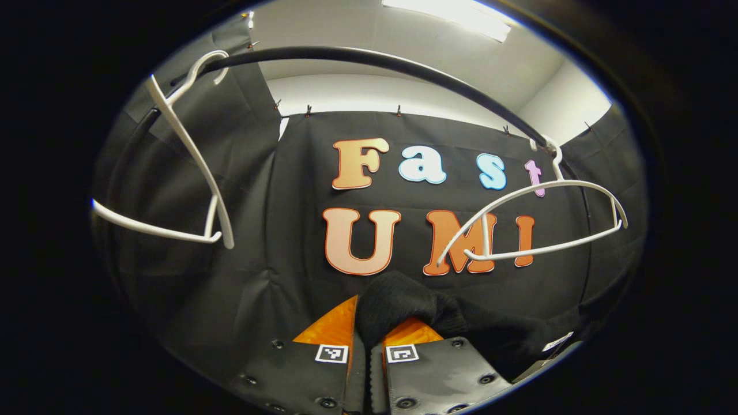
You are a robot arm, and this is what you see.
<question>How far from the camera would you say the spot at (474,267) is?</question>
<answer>around 65.7 centimeters</answer>
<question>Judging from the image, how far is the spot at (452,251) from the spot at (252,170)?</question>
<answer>around 95.8 centimeters</answer>
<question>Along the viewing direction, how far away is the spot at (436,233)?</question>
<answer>around 73.0 centimeters</answer>
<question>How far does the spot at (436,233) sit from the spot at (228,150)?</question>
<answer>around 92.4 centimeters</answer>
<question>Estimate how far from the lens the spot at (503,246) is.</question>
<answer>around 67.7 centimeters</answer>
